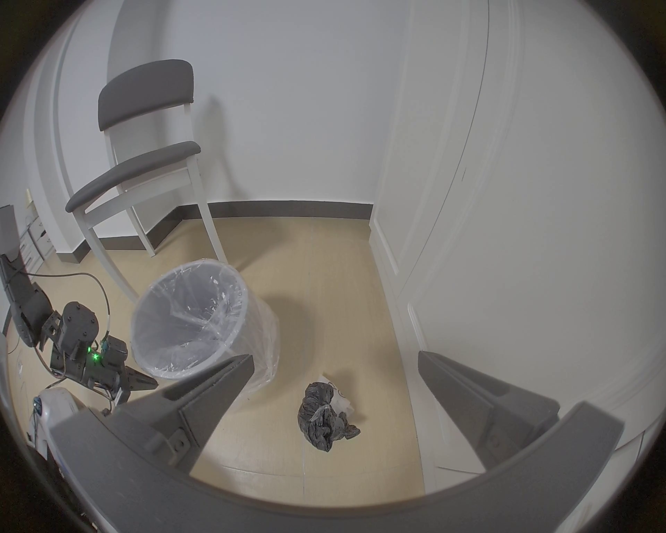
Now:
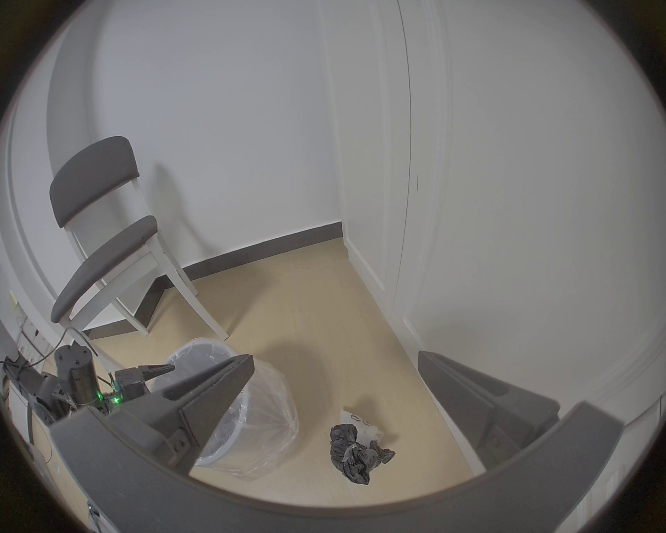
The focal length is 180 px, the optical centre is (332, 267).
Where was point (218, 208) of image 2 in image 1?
[258, 155]
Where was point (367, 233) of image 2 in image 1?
[397, 216]
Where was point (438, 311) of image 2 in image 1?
[446, 301]
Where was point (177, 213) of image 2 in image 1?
[218, 148]
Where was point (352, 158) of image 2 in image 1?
[405, 142]
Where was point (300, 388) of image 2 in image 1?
[287, 343]
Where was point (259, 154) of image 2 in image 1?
[315, 115]
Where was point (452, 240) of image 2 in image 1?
[480, 232]
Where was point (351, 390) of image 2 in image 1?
[335, 359]
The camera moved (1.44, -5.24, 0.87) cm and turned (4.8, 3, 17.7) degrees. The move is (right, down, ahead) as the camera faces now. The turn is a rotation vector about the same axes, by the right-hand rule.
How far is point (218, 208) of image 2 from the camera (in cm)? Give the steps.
In image 1: (258, 155)
Lens distortion: too large to triangulate
Depth ≈ 70.1 cm
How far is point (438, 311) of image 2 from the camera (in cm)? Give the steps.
In image 1: (446, 301)
Lens distortion: too large to triangulate
Depth ≈ 26.8 cm
